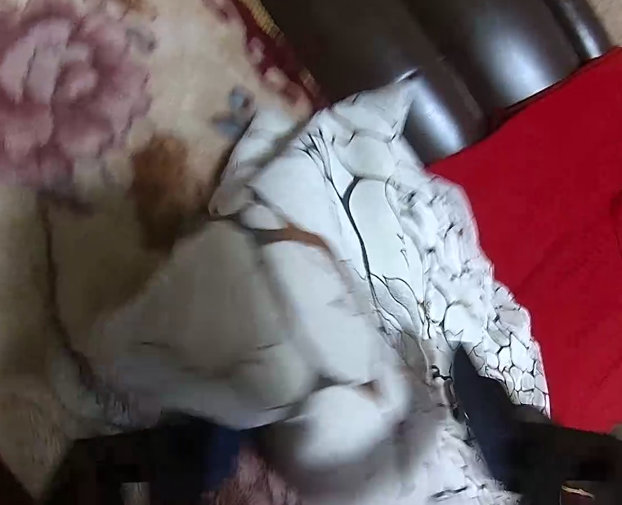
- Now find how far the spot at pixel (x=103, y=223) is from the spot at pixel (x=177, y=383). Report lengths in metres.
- 0.074 m.
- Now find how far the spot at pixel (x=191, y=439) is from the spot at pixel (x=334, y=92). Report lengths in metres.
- 0.369 m.
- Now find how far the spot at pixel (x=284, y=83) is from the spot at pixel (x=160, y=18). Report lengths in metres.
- 0.121 m.
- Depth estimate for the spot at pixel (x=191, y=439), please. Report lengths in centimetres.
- 6.9 cm.
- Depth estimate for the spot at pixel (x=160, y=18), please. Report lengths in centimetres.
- 17.5 cm.
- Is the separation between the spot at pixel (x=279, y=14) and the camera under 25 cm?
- No.
